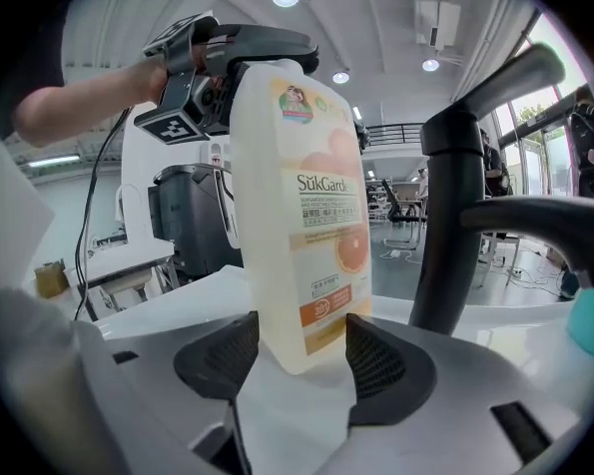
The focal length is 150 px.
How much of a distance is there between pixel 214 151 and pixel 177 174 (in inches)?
64.47

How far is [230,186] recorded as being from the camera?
1.400m

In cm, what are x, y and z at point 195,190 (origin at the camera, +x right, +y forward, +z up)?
(-81.5, 105.8, 38.3)

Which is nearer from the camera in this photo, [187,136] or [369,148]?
[187,136]

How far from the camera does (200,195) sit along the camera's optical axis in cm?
110.1

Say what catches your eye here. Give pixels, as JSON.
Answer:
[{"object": "bottle", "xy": [298, 205]}]

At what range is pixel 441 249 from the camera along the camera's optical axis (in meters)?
0.076

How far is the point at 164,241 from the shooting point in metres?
0.660

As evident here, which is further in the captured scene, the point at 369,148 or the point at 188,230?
the point at 369,148

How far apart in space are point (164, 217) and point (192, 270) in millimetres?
574

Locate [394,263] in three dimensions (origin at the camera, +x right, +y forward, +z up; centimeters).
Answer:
(102.7, 140.1, -27.4)

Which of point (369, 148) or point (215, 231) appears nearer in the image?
point (215, 231)

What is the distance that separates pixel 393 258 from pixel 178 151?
11.165ft

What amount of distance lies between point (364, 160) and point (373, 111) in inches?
86.47

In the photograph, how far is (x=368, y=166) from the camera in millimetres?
5689

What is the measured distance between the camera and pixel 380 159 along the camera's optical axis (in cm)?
492.2

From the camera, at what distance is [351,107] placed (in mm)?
4946

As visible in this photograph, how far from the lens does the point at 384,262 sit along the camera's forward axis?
146.9 cm
